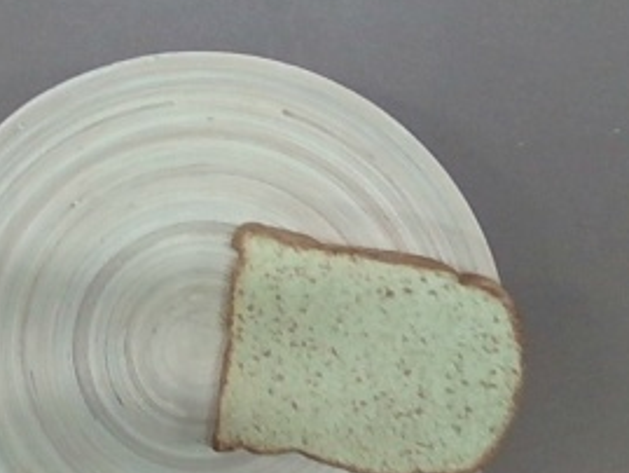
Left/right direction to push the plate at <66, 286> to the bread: right.
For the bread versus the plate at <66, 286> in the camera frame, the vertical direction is down.
